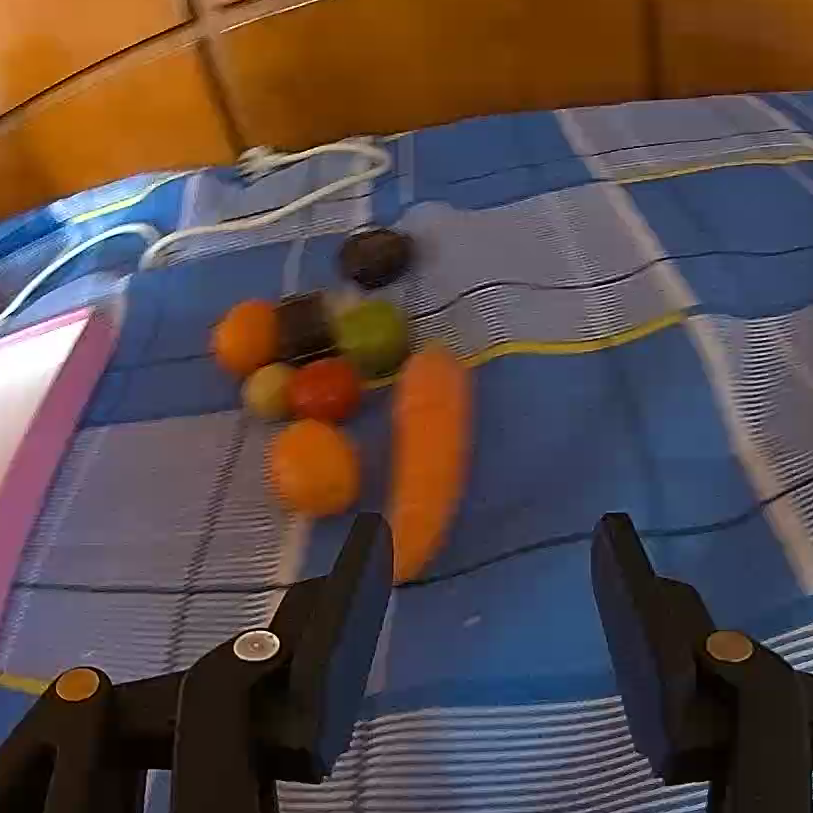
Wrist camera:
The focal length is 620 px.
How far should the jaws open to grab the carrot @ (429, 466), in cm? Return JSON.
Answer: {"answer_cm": 2.8}
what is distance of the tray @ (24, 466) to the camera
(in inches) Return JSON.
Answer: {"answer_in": 9.2}
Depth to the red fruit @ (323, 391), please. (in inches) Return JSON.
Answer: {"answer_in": 10.0}
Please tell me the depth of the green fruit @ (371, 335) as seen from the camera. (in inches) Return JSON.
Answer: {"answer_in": 10.6}
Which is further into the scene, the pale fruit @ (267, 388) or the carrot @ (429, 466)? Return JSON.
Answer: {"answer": "pale fruit"}
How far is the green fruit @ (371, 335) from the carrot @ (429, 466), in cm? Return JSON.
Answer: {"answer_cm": 8.2}
